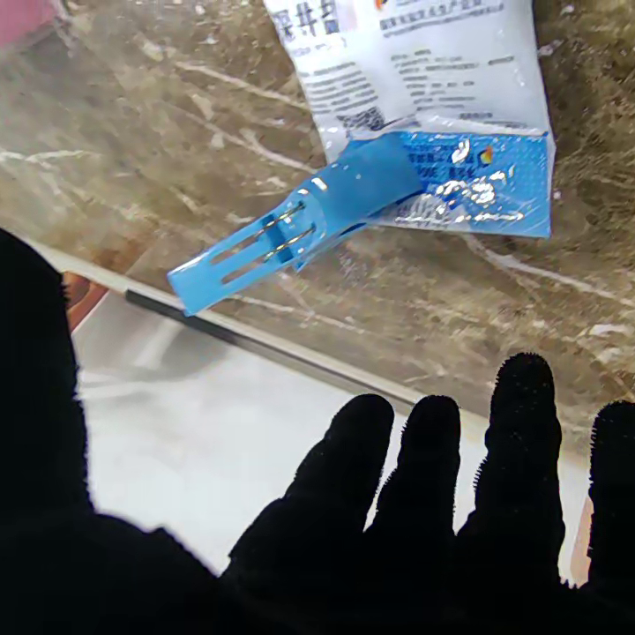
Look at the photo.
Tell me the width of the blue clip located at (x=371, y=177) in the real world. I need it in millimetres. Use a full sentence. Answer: The width across the blue clip located at (x=371, y=177) works out to 30 millimetres.
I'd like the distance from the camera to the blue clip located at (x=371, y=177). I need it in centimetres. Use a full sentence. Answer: In camera coordinates, the blue clip located at (x=371, y=177) has a depth of 21.1 centimetres.
